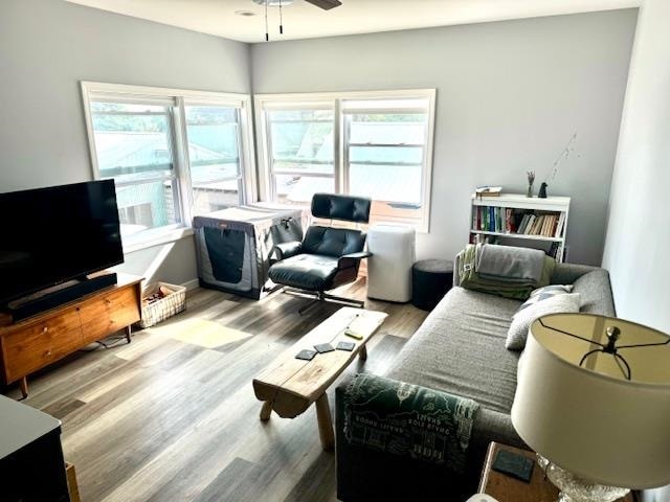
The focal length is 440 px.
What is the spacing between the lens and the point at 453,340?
2541mm

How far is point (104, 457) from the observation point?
7.59 ft

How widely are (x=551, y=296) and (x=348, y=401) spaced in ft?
5.11

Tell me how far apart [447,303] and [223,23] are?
313cm

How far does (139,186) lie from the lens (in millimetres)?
4117

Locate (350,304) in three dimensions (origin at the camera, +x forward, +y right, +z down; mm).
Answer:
(4246, 147, 521)

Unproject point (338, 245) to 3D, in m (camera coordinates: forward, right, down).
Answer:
(4.41, 0.04, -0.06)

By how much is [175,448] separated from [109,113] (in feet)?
9.29

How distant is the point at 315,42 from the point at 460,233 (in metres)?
2.54

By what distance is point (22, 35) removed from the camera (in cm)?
302

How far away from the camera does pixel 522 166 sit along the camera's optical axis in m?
4.05

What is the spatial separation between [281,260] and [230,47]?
8.04ft

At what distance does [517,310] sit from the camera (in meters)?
2.97

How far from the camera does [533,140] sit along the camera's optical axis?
3969 millimetres

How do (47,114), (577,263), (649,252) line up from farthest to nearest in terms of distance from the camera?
(577,263), (47,114), (649,252)

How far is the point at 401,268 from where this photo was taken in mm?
4168

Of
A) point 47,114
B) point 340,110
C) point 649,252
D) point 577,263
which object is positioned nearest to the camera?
point 649,252

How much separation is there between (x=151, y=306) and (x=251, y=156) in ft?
7.55

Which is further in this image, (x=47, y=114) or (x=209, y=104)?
(x=209, y=104)

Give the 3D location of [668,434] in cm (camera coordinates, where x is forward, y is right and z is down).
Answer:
(77, 58, 32)

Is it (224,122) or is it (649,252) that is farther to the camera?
(224,122)

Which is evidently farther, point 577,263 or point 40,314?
point 577,263

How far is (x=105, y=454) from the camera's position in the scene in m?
2.34
